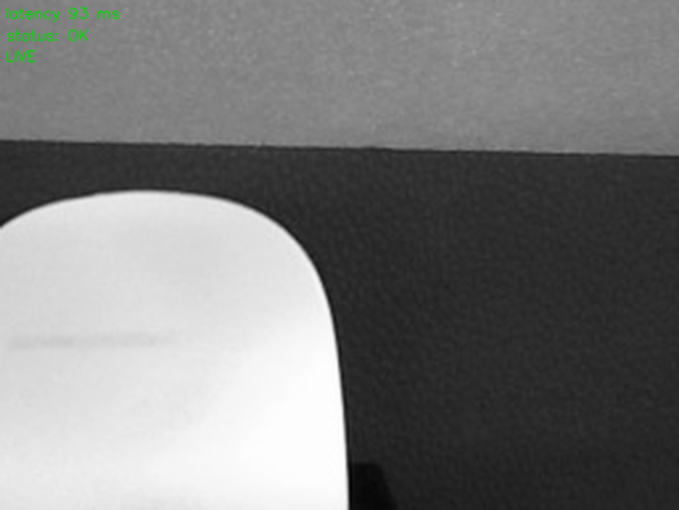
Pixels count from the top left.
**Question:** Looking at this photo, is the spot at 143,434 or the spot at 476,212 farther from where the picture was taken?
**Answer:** the spot at 476,212

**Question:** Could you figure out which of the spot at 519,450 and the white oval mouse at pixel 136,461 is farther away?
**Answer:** the spot at 519,450

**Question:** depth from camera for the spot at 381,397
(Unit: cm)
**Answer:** about 17.8 centimeters

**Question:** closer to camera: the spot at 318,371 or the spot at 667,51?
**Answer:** the spot at 318,371

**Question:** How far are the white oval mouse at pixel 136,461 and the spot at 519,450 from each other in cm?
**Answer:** about 7.0 centimeters

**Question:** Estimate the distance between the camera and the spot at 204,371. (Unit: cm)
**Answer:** about 15.1 centimeters

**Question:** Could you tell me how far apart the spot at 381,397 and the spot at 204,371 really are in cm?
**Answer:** about 3.8 centimeters

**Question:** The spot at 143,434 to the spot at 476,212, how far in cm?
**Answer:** about 6.8 centimeters

